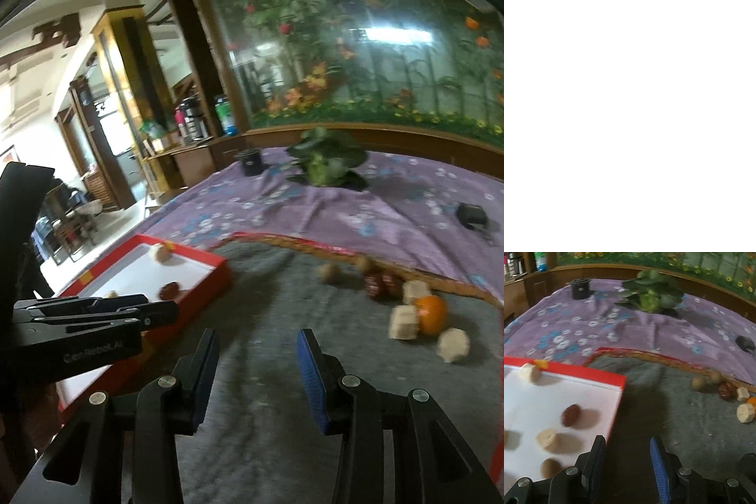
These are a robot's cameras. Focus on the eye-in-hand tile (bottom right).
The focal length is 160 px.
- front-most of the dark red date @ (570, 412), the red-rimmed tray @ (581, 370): The dark red date
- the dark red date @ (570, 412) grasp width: 20 mm
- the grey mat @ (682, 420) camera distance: 208 mm
